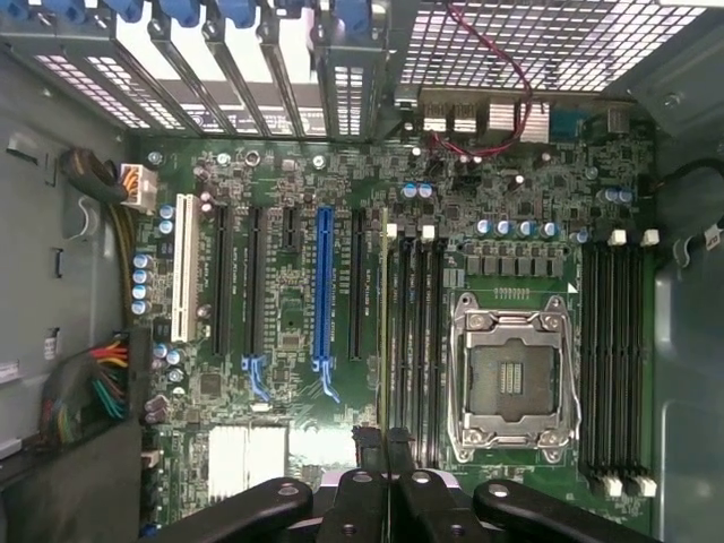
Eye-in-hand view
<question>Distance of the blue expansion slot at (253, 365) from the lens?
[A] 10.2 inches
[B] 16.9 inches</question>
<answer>A</answer>
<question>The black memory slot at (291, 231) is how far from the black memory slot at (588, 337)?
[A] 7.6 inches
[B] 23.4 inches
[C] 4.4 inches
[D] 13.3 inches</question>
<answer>A</answer>
